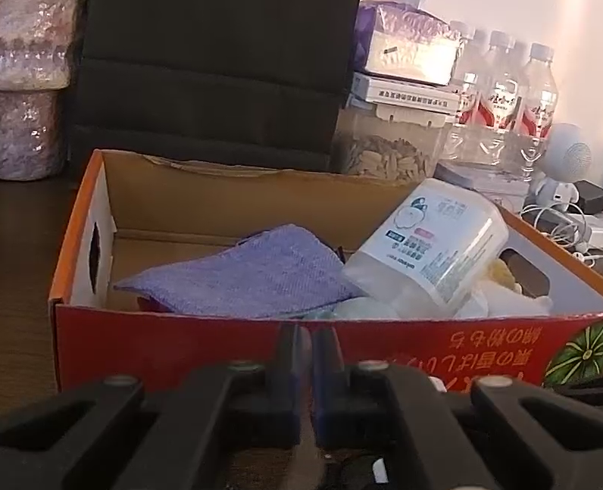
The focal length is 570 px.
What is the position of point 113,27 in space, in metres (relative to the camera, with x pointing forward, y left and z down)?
(0.477, 0.176, -0.199)

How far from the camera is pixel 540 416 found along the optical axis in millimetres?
83

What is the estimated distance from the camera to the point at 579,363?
31.0cm

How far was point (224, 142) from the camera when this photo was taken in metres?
0.542

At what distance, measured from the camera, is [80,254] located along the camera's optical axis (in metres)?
0.273

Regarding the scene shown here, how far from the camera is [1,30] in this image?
436 millimetres

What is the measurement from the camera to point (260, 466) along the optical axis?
248 millimetres

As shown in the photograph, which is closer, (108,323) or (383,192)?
(108,323)

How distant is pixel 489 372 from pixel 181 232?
0.269 metres

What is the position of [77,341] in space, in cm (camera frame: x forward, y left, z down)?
(21.9, 9.2, 4.1)

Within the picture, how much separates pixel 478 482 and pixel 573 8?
802 mm

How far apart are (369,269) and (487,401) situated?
23.2 cm

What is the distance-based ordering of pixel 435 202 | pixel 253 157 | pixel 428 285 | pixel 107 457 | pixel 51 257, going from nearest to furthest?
pixel 107 457
pixel 428 285
pixel 435 202
pixel 51 257
pixel 253 157

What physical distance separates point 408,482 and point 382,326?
0.607 ft

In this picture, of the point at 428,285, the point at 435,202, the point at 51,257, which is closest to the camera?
the point at 428,285

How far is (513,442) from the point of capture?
0.075 meters

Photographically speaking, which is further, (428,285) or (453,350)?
(428,285)

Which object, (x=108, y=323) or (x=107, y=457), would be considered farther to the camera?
(x=108, y=323)

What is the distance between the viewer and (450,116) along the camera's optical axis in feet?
1.756

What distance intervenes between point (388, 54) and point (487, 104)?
0.675 feet

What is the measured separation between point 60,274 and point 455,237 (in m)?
0.202

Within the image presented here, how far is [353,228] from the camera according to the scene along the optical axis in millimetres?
487

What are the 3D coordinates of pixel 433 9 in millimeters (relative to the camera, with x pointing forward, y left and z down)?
(644, -164, -290)
